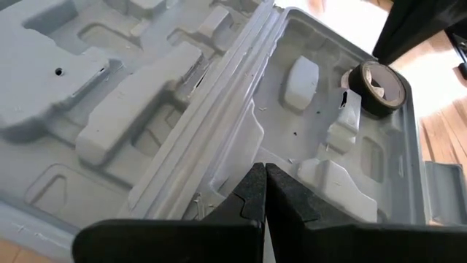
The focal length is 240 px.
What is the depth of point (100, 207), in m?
0.10
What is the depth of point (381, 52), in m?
0.16
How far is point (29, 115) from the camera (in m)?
0.10
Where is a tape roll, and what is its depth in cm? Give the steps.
Pixel: (375, 82)
Opposite edges: (362, 63), (393, 111)
Apparent span = sqrt((393 - 362)^2 + (111 - 63)^2) = 57 px
Actual span: about 4.2 cm
Depth = focal length * actual span / apparent span = 240 * 4.2 / 57 = 17.7 cm
